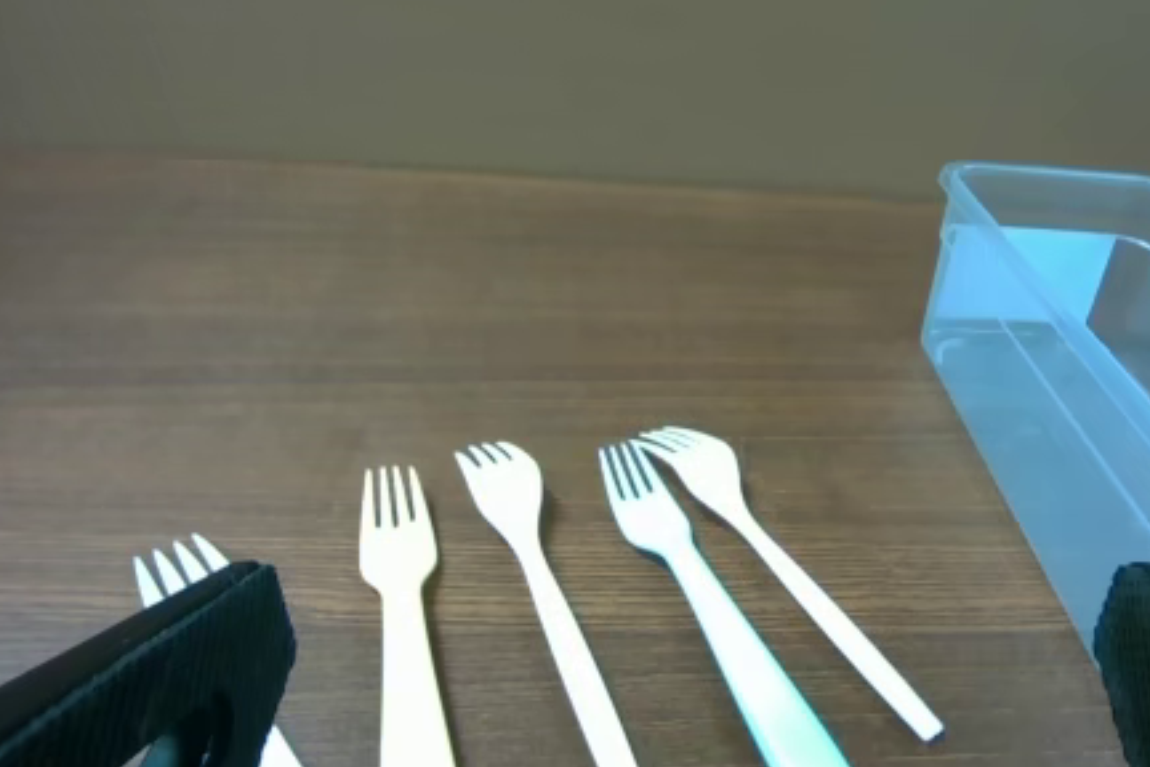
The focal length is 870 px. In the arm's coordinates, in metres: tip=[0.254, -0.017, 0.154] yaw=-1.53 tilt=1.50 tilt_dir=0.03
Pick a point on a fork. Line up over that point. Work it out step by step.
Fork: at (791, 733)
Spot straight below the gripper: below the picture
Offset right in the picture ~ 0.046 m
Offset up in the picture ~ 0.095 m
Picture right, in the arm's axes = (cos(yaw), sin(yaw)) = (cos(-1.53), sin(-1.53)) = (0.041, -0.999)
Picture up, in the arm's axes = (-sin(yaw), cos(yaw)) = (0.999, 0.041)
Move = offset right * picture right + offset up * picture up = 0.046 * (0.041, -0.999) + 0.095 * (0.999, 0.041) = (0.097, -0.042) m
Target = tip + move = (0.254, -0.017) + (0.097, -0.042) = (0.351, -0.059) m
Length of the move = sqrt(0.097**2 + (-0.042)**2) = 0.106 m
Lined up already (within 0.02 m)? 0.106 >= 0.02, so no
